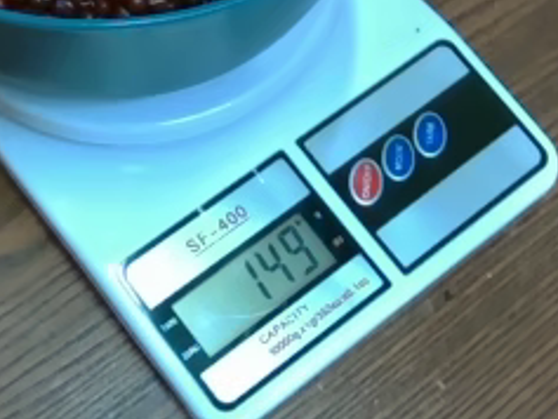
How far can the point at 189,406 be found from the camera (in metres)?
0.22

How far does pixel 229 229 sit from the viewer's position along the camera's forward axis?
24.2 cm

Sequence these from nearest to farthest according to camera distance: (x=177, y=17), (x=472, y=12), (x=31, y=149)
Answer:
(x=177, y=17) → (x=31, y=149) → (x=472, y=12)

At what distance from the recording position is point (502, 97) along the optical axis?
279 mm

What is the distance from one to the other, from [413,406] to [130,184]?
114 millimetres

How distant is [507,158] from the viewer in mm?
271

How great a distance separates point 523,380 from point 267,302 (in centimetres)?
8.8

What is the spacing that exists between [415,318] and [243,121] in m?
0.09

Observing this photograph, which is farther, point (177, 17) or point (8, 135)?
point (8, 135)

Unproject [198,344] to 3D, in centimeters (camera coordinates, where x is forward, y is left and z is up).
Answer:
(22.8, 2.5, -4.1)

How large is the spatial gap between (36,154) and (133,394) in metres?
0.08

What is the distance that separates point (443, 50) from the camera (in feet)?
0.91

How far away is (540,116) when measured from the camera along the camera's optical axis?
299mm

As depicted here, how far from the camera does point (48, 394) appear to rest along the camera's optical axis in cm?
23.1

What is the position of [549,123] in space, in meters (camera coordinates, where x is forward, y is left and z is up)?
(0.298, -0.096, 0.030)

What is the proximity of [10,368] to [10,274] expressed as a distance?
32 mm

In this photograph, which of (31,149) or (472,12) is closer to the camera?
(31,149)

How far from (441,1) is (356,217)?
4.32 inches

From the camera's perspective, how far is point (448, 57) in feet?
0.91

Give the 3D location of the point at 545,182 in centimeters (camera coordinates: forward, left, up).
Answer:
(27.1, -8.6, 0.8)

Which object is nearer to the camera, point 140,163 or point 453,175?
point 140,163

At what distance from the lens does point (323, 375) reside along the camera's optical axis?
24.8cm

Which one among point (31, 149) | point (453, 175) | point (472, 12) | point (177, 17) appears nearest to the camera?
point (177, 17)
